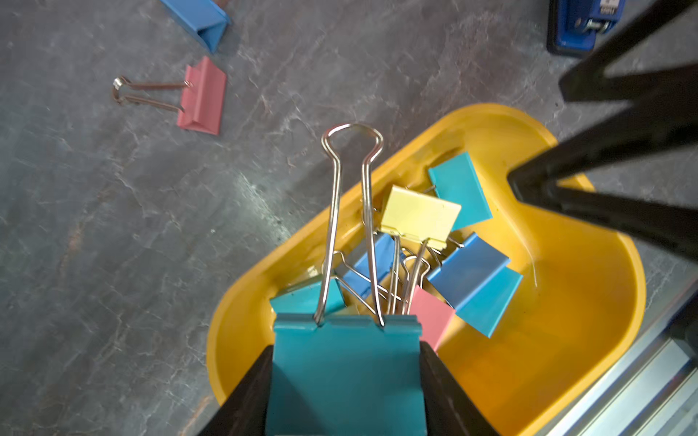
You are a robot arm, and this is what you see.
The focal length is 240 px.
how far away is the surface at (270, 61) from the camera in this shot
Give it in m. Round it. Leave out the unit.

0.22

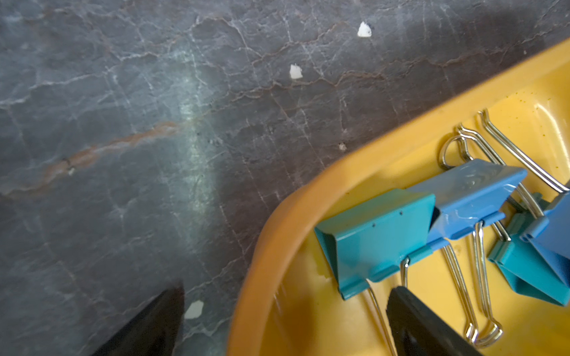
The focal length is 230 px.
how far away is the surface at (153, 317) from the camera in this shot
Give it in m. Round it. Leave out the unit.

0.08

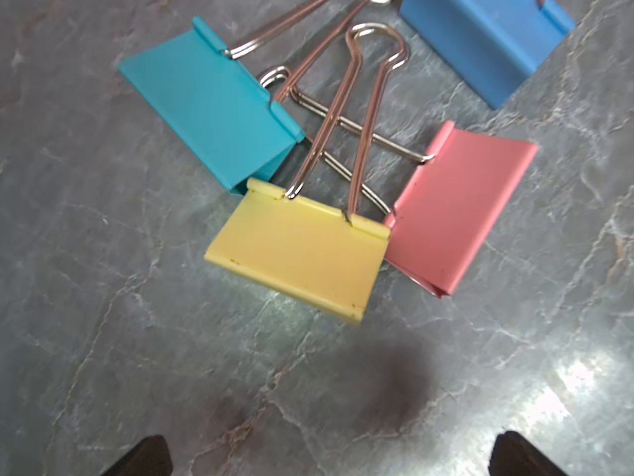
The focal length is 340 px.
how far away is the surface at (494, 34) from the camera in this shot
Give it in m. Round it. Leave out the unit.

0.11

